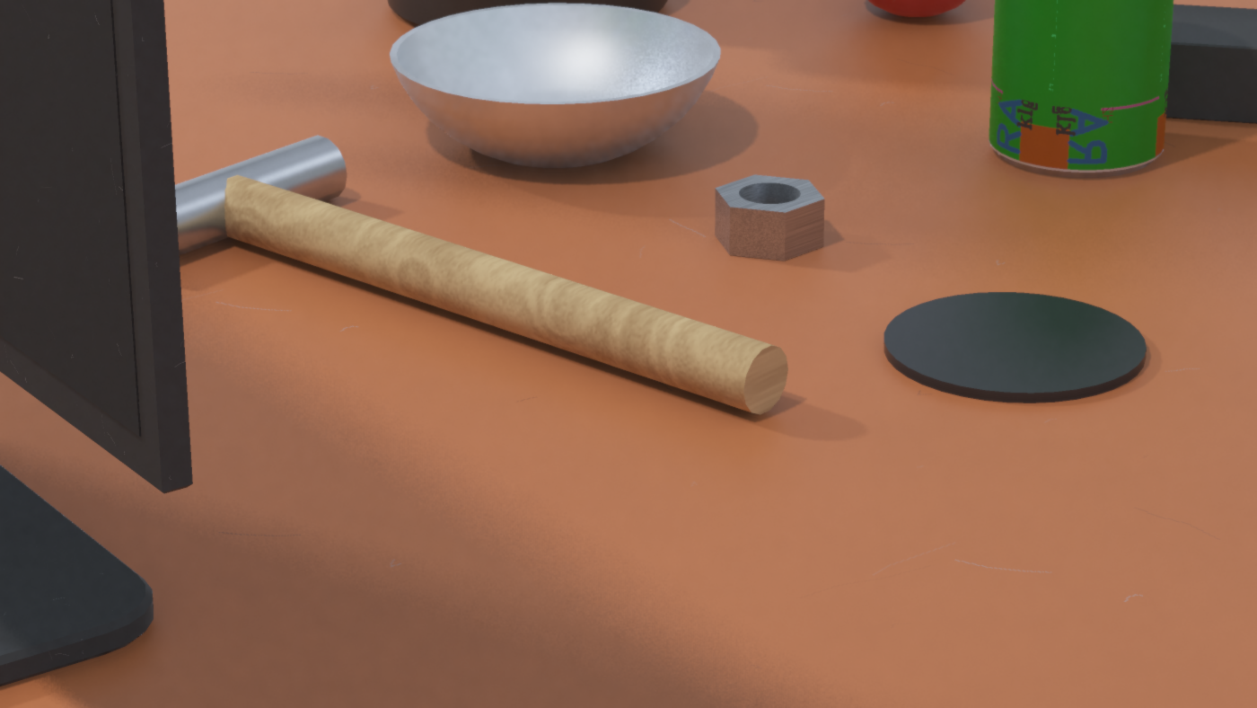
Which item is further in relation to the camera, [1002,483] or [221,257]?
[221,257]

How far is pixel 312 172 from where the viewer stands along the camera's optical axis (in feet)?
4.289

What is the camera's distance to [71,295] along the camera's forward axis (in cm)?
76.9

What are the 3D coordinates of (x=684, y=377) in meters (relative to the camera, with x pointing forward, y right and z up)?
(1.136, 0.020, -0.008)

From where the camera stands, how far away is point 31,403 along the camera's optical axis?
1142 mm

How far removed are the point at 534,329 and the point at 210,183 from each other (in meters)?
0.172

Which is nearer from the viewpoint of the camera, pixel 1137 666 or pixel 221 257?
pixel 1137 666

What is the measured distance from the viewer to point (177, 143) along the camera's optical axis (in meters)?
1.397

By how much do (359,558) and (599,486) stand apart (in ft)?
0.303

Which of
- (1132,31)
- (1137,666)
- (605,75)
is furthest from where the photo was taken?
(605,75)

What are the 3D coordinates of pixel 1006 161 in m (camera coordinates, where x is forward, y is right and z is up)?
(1.373, 0.160, 0.081)

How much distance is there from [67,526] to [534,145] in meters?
0.365

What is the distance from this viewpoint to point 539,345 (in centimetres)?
119.0

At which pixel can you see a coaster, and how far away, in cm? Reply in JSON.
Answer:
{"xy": [1015, 347], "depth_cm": 117.7}

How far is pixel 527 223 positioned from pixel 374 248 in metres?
0.099

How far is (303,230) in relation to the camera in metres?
1.247

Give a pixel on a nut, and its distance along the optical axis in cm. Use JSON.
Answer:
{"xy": [769, 217], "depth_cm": 126.2}

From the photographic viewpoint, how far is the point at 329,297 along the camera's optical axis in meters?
1.233

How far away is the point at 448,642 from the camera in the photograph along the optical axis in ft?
3.208
